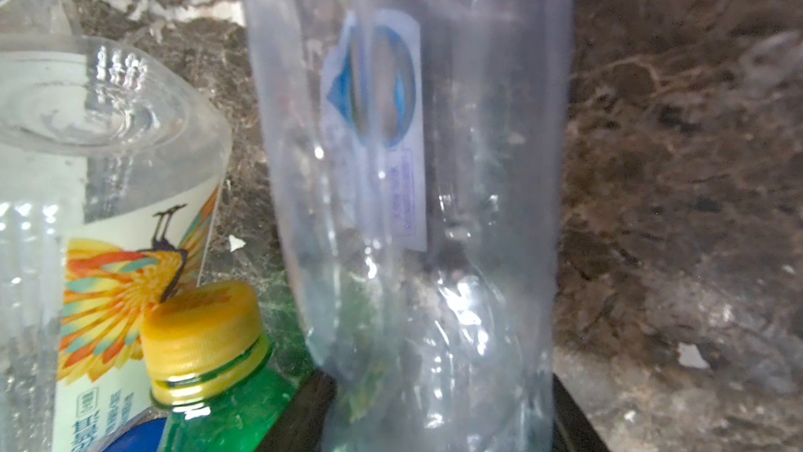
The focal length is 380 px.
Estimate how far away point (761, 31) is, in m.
0.078
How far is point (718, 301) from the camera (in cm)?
9.2
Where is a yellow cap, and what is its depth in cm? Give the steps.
Pixel: (202, 333)
Endpoints: (188, 292), (218, 393)
Apparent span = √((218 - 188)² + (393 - 292)²) = 105 px
True span ≈ 2.9 cm
Distance = focal length × true span / apparent span = 380 × 2.9 / 105 = 10.5 cm
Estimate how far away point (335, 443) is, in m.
0.074
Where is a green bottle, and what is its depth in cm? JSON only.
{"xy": [224, 398], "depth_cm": 10.4}
